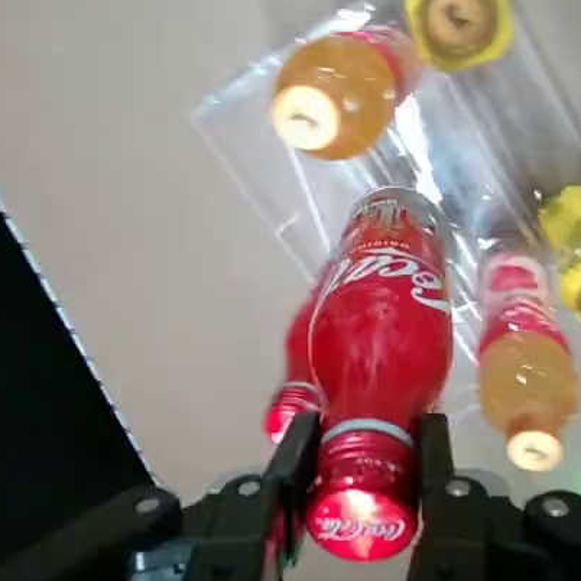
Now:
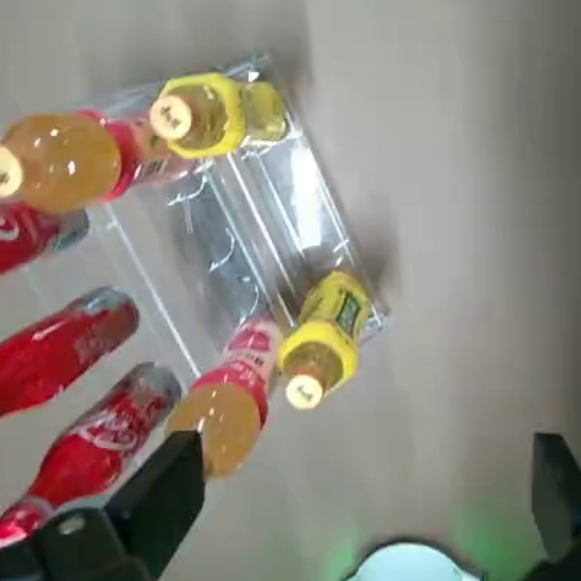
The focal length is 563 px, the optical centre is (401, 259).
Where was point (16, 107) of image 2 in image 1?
[196, 60]
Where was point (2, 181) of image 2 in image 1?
[311, 128]
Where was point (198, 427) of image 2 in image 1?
[520, 385]
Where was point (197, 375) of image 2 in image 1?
hidden
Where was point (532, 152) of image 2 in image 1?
out of view
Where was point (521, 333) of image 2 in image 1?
out of view
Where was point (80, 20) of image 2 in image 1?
out of view
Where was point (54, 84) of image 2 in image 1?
[231, 25]
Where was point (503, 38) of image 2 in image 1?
out of view
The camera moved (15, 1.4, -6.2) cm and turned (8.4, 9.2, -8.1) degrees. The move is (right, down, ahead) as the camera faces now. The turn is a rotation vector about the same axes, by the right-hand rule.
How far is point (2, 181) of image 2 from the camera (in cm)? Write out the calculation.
Same point in image 1: (311, 128)
Lens distortion: small
Corrected for the turn = (311, 128) rotated by (-8.4, -9.2, 8.1) degrees = (233, 192)
Disparity in x = 233 − 2 = 231 px
Pixels from centre = 233 − 401 = -168 px
Depth = (focal length × move right − pixels from centre × move ahead) / disparity = (563 × 15 − (-168) × (-6.2)) / 231 = (8445 − 1041.6) / 231 = 7403.4 / 231 = 32.0 cm
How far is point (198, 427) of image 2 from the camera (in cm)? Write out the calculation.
Same point in image 1: (520, 385)
Lens distortion: small
Corrected for the turn = (520, 385) rotated by (-8.4, -9.2, 8.1) degrees = (406, 482)
Disparity in x = 406 − 198 = 208 px
Pixels from centre = 406 − 401 = 5 px
Depth = (focal length × move right − pixels from centre × move ahead) / disparity = (563 × 15 − 5 × (-6.2)) / 208 = (8445 − (-31)) / 208 = 8476 / 208 = 40.8 cm
